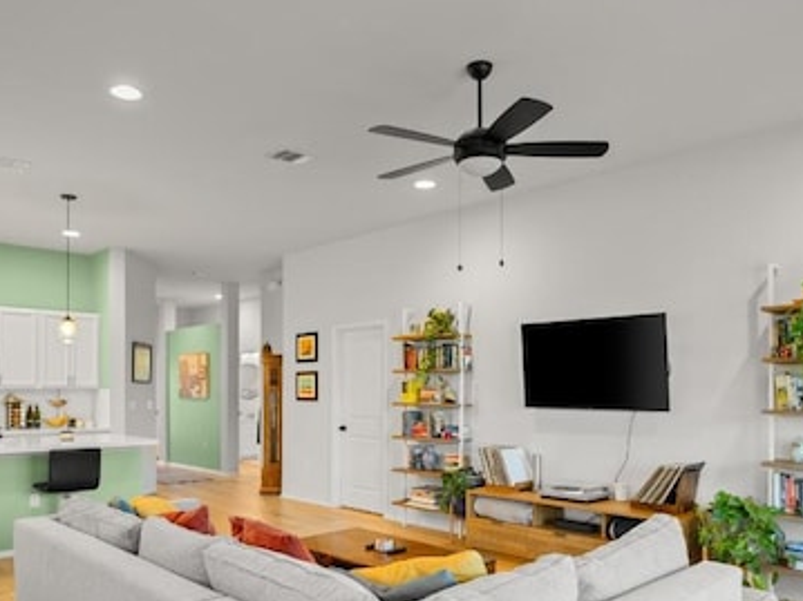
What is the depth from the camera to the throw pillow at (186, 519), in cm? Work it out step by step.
Edge pixels: (165, 519), (211, 519)
Actual size across the line of sight ≈ 21.1 cm
Size in the image = 211 − 165 = 46 px
Focal length ≈ 700 px
Distance = focal length × actual size ÷ size in the image = 700 × 21.1 ÷ 46 = 321.1 cm
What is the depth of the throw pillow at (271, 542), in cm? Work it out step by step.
Edge pixels: (229, 527), (309, 550)
Actual size across the line of sight ≈ 33.0 cm
Size in the image = √((309 − 229)² + (550 − 527)²) = 83 px
Distance = focal length × actual size ÷ size in the image = 700 × 33.0 ÷ 83 = 278.3 cm
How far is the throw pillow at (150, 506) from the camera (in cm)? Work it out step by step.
Edge pixels: (132, 508), (174, 503)
Actual size across the line of sight ≈ 21.9 cm
Size in the image = √((174 − 132)² + (508 − 503)²) = 42 px
Distance = focal length × actual size ÷ size in the image = 700 × 21.9 ÷ 42 = 365.0 cm
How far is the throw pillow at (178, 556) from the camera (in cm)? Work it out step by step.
Edge pixels: (142, 521), (209, 586)
Actual size across the line of sight ≈ 34.9 cm
Size in the image = √((209 − 142)² + (586 − 521)²) = 93 px
Distance = focal length × actual size ÷ size in the image = 700 × 34.9 ÷ 93 = 262.7 cm
